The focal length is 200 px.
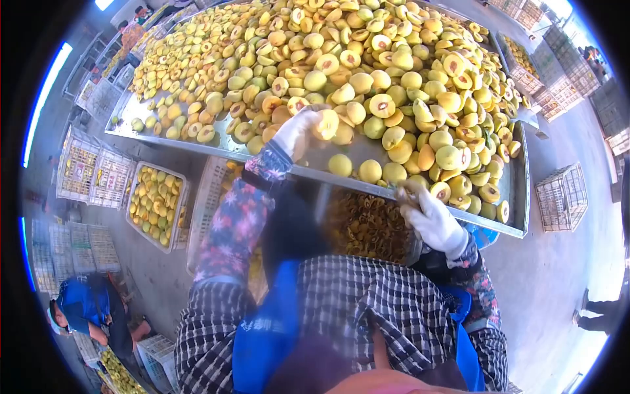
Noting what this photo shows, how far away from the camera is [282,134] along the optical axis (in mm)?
311

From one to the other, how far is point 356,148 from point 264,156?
26.6cm

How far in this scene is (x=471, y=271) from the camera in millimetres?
285

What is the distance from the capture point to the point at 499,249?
789 mm

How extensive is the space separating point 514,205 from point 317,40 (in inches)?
31.75

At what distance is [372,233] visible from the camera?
693 millimetres

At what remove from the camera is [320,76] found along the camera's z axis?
46.8 cm

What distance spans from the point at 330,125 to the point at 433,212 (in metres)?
0.239

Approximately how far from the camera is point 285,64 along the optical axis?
544 mm

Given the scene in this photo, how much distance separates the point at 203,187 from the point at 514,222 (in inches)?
44.36

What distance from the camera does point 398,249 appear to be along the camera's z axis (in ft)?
2.227

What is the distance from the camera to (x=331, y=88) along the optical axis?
1.643ft

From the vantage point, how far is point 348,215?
72.5cm

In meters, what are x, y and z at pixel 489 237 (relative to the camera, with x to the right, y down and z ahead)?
(0.572, 0.132, 0.563)

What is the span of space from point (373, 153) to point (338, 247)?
34.6cm

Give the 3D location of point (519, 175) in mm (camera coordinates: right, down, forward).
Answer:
(627, -85, 450)

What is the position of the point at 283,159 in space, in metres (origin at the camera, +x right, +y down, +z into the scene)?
(-0.081, -0.069, 0.325)

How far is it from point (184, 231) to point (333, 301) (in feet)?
2.963
